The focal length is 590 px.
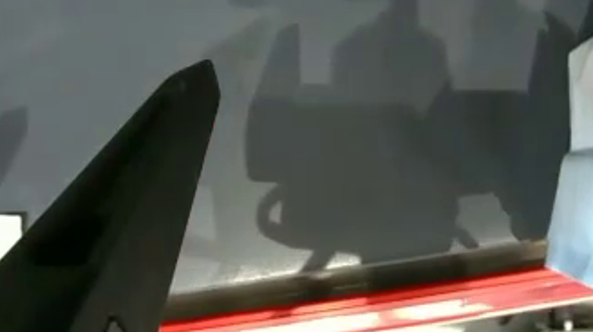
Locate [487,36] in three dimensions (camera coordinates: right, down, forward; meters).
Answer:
(0.069, -0.047, 0.207)

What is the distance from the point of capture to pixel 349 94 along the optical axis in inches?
8.31

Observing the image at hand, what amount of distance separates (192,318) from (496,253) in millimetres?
106

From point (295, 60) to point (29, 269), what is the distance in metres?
0.143

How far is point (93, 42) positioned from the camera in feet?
0.740

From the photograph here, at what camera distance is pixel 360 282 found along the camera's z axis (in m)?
0.210

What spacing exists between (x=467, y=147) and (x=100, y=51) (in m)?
0.135

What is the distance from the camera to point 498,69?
0.205m

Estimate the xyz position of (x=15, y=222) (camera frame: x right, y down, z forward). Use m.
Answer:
(-0.092, 0.018, 0.224)

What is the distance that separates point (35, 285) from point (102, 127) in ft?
0.480

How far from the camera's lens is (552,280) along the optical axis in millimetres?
199

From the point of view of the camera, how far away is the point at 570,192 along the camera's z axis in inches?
6.39

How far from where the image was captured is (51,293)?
3.24 inches

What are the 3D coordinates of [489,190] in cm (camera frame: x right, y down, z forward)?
(6.8, 0.9, 20.4)

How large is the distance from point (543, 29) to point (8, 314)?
0.187 meters

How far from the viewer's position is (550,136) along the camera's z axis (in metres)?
0.202

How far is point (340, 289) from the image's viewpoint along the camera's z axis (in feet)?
0.693

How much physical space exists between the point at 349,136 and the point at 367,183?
0.058 feet
